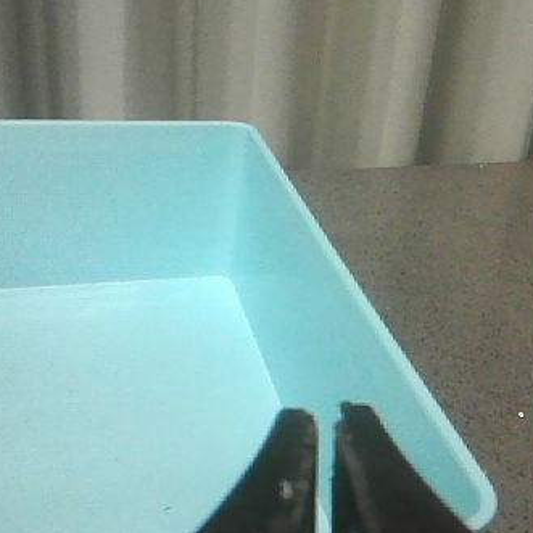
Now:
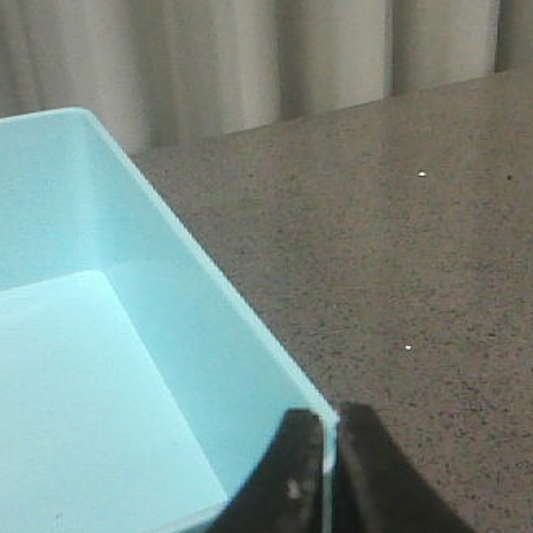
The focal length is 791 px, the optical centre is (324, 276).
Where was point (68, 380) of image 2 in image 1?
[189, 377]
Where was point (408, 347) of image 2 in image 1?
[521, 414]
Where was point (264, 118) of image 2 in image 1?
[398, 159]
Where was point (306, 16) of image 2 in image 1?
[458, 69]
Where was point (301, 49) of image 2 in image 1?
[447, 99]
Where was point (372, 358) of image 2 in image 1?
[484, 417]
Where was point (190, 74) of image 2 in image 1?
[337, 106]
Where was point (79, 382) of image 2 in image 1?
[199, 381]
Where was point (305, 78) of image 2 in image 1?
[444, 128]
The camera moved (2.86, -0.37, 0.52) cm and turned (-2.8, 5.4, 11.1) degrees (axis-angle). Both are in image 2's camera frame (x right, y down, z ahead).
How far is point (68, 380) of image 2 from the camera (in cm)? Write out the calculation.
Match in image 1: (189, 377)
Lens distortion: small
Corrected for the turn = (189, 377) rotated by (2.8, -5.4, -11.1) degrees = (131, 371)
Shift in x = 131 − 68 = 63 px
Pixels from centre = 131 − 324 = -193 px
Depth = (focal length × move right − pixels from centre × move ahead) ÷ shift = (791 × 2.86 − (-193) × 0.52) ÷ 63 = (2262.26 − (-100.36)) ÷ 63 = 2362.62 ÷ 63 = 37.5 cm
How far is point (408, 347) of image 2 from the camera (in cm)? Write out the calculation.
Match in image 1: (521, 414)
Lens distortion: small
Corrected for the turn = (521, 414) rotated by (2.8, -5.4, -11.1) degrees = (461, 340)
Shift in x = 461 − 408 = 53 px
Pixels from centre = 461 − 324 = 137 px
Depth = (focal length × move right − pixels from centre × move ahead) ÷ shift = (791 × 2.86 − 137 × 0.52) ÷ 53 = (2262.26 − 71.24) ÷ 53 = 2191.02 ÷ 53 = 41.3 cm
